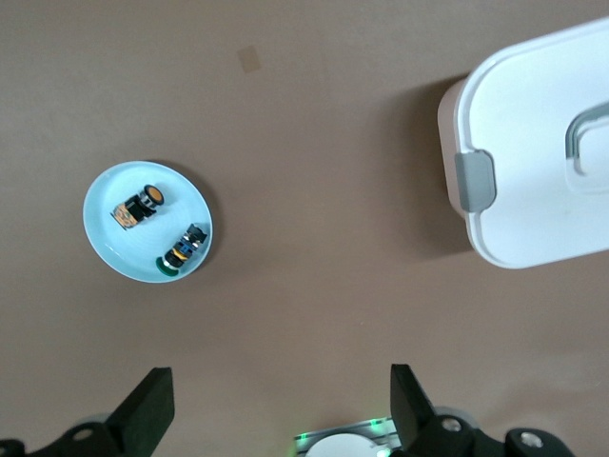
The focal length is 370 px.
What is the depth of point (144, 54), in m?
0.477
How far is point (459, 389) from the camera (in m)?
0.660
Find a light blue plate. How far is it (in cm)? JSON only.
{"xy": [129, 251], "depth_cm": 56.7}
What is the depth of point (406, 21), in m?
0.468
